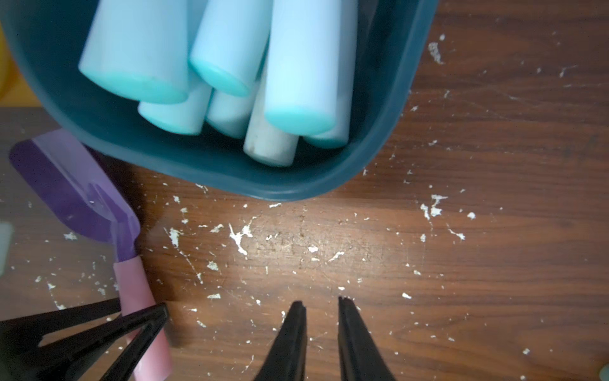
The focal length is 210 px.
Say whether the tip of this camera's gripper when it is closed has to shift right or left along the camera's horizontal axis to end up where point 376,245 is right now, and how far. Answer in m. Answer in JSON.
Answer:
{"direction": "right", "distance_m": 0.048}

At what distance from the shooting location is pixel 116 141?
10.7cm

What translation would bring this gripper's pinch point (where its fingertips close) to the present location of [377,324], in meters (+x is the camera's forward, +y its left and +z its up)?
(0.079, -0.052, -0.049)

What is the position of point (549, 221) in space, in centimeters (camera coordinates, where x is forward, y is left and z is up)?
(14.7, -16.7, -1.9)

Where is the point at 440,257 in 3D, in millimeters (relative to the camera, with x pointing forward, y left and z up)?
(161, -100, -46)

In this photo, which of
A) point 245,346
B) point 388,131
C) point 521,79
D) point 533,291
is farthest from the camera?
point 245,346

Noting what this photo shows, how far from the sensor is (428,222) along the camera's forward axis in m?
0.16

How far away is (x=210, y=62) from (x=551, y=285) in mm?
257

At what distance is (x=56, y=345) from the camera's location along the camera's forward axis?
12.8 centimetres

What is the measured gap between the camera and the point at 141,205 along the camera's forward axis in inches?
7.39

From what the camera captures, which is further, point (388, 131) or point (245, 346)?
point (245, 346)

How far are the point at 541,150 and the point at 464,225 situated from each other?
0.07m

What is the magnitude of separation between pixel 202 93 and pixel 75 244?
21.0 centimetres

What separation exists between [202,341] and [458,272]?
0.23m

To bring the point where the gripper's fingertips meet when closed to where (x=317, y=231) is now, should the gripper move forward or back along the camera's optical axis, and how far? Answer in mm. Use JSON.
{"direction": "forward", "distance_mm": 75}

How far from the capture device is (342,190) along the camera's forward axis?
16.3 centimetres

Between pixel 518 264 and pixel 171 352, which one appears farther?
pixel 171 352

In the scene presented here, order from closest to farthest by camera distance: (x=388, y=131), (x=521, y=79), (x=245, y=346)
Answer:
(x=388, y=131) < (x=521, y=79) < (x=245, y=346)

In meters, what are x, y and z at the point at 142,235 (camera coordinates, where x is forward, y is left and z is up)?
(0.192, 0.149, -0.037)

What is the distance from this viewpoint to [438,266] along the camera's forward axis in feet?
0.53

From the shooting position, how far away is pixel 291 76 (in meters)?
0.09

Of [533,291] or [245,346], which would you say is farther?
[245,346]

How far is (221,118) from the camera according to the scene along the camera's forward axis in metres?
0.12

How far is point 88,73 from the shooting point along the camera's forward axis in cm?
9.3

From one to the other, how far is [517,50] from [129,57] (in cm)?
21.2

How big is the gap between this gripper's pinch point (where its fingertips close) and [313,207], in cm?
8.3

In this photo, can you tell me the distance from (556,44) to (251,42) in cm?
18.1
